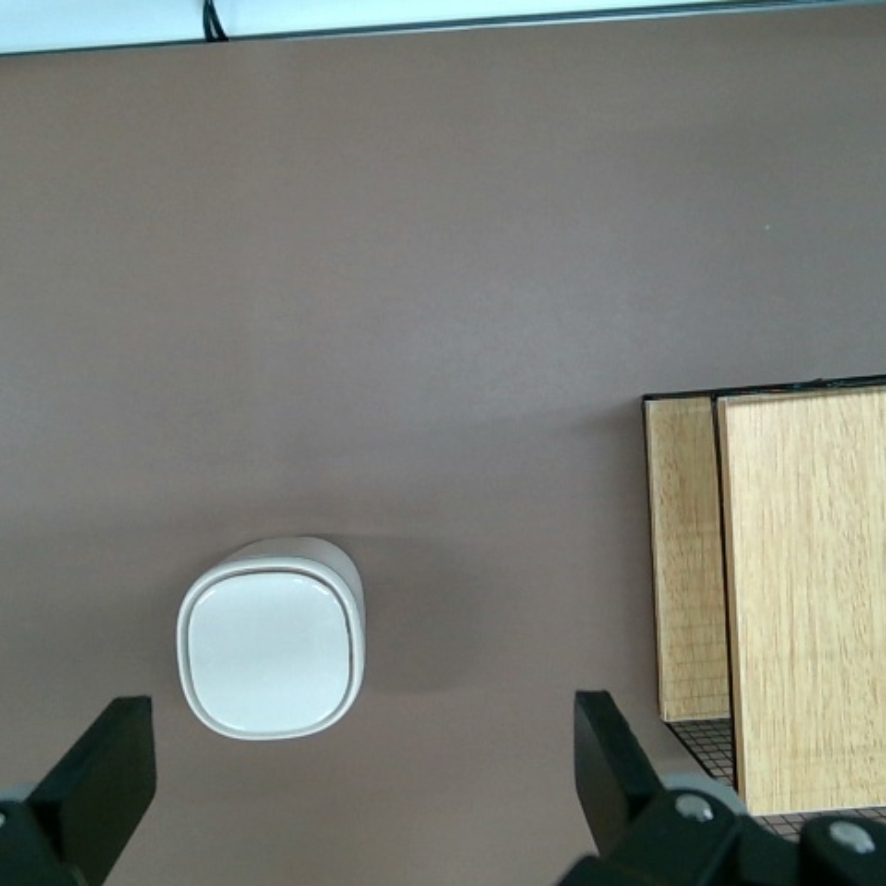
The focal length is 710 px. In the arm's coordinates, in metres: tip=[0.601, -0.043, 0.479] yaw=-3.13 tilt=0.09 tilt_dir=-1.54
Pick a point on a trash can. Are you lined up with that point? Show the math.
Trash can: pixel (270, 641)
Spot straight below the gripper: (409, 483)
Offset right in the image ≈ -0.098 m
Offset up in the image ≈ -0.099 m
Image right, in the arm's axes = (cos(yaw), sin(yaw)) = (cos(-3.13), sin(-3.13)) = (-1.000, -0.012)
Image up, in the arm's axes = (-sin(yaw), cos(yaw)) = (0.012, -1.000)
Move = offset right × image right + offset up × image up = -0.098 × (-1.000, -0.012) + (-0.099) × (0.012, -1.000) = (0.097, 0.100) m
New position = tip + move = (0.601, -0.043) + (0.097, 0.100) = (0.698, 0.057) m
Length of the move = √(0.097² + 0.100²) = 0.139 m
Lined up (within 0.02 m)? 0.139 ≥ 0.02, so no
